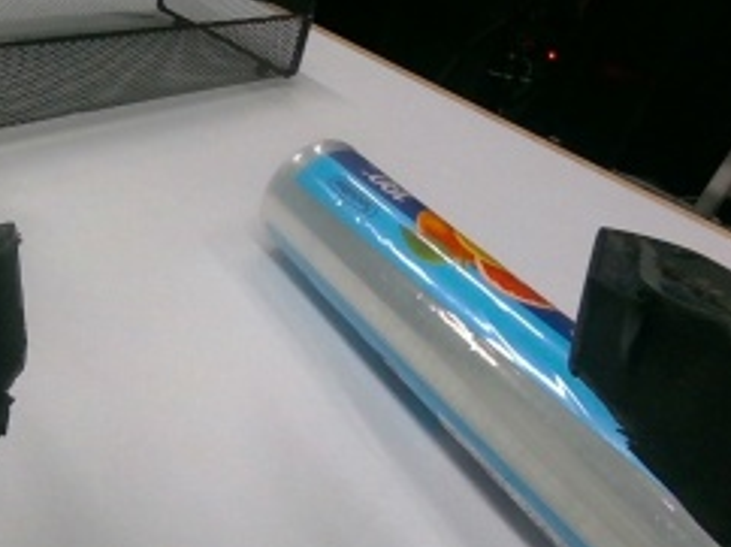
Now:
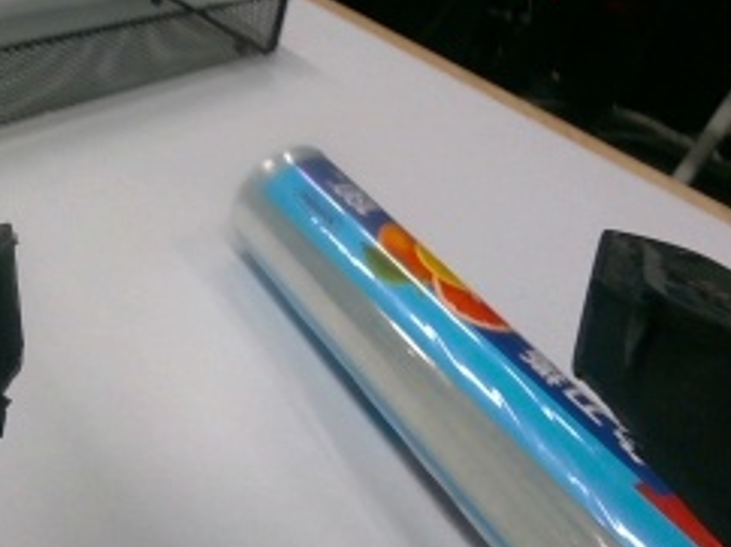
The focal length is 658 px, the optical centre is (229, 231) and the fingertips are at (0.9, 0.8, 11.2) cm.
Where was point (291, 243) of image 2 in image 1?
[324, 231]
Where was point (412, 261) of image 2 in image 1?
[452, 244]
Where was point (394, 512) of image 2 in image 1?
[437, 499]
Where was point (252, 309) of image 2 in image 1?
[281, 303]
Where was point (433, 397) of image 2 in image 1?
[478, 376]
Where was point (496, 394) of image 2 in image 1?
[544, 370]
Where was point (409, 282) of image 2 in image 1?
[449, 265]
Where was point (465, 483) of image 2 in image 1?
[516, 463]
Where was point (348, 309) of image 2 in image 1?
[385, 294]
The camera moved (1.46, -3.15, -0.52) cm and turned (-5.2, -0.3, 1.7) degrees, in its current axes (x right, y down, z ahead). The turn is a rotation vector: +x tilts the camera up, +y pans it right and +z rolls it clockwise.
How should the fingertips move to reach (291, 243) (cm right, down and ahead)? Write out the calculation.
Match in image 1: (324, 231)
Lens distortion: small
With the camera's turn undone = (324, 231) rotated by (5.2, 0.3, -1.7) degrees = (327, 168)
Parallax in y = 168 - 243 = -75 px
Pixels from centre = 168 - 231 = -63 px
Depth = (focal length * move down - pixels from centre * move ahead) / parallax = (658 * (-3.15) - (-63) * (-0.52)) / (-75) = (-2072.7 - 32.76) / (-75) = -2105.46 / (-75) = 28.1 cm
Right of the camera = (x - centre x) * depth / focal length = (291 - 229) * 28.1 / 658 = 2.6 cm
Down from the camera = (y - centre y) * depth / focal length = (243 - 231) * 28.1 / 658 = 0.5 cm
From the fingertips = (right, down, depth) - fingertips = (2.6, 0.5, 28.1) - (0.9, 0.8, 11.2) = (1.7, -0.3, 16.9) cm
If I closed now, would that point be between the fingertips? no
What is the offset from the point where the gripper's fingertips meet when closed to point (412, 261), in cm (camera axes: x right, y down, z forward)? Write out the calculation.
Match in image 1: (452, 244)
Lens distortion: small
With the camera's turn undone = (452, 244) rotated by (5.2, 0.3, -1.7) degrees = (456, 177)
Parallax in y = 177 - 261 = -84 px
Pixels from centre = 177 - 231 = -54 px
Depth = (focal length * move down - pixels from centre * move ahead) / parallax = (658 * (-3.15) - (-54) * (-0.52)) / (-84) = (-2072.7 - 28.08) / (-84) = -2100.78 / (-84) = 25.0 cm
Right of the camera = (x - centre x) * depth / focal length = (412 - 229) * 25.0 / 658 = 7.0 cm
Down from the camera = (y - centre y) * depth / focal length = (261 - 231) * 25.0 / 658 = 1.1 cm
From the fingertips = (right, down, depth) - fingertips = (7.0, 1.1, 25.0) - (0.9, 0.8, 11.2) = (6.1, 0.3, 13.8) cm
If I closed now, would that point be between the fingertips? no
